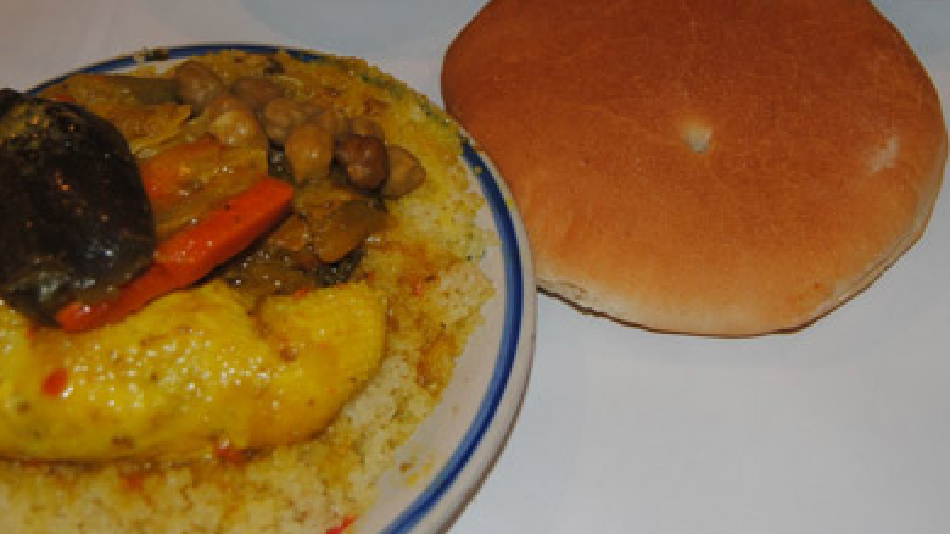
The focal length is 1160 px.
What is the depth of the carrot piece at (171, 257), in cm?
29.6
